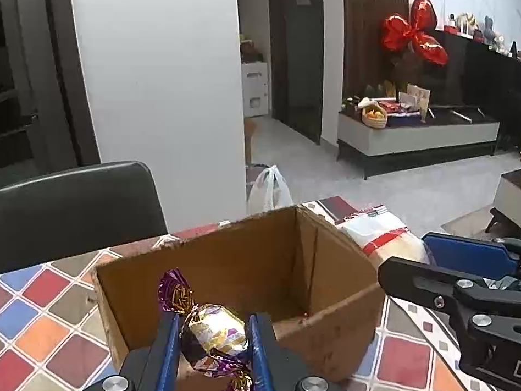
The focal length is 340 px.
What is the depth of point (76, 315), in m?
0.443
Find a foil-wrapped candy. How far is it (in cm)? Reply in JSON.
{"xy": [216, 347], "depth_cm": 10.9}
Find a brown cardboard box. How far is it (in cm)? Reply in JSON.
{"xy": [283, 263], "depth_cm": 39.6}
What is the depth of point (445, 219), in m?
1.738
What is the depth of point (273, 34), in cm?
284.0
